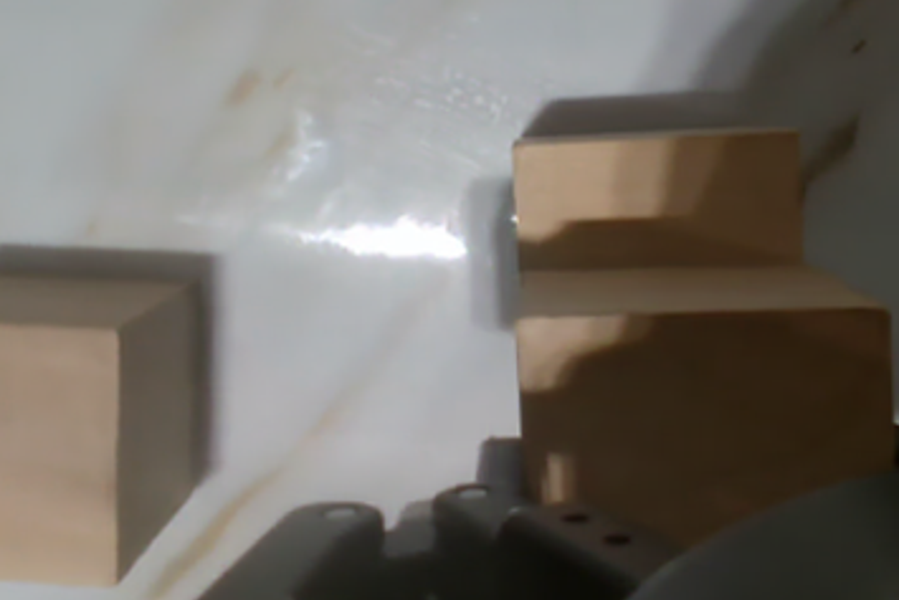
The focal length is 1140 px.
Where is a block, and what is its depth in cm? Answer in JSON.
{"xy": [24, 373], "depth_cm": 25.2}
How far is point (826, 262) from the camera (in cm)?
29.8
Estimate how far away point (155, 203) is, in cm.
30.6
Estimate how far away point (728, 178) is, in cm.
24.0
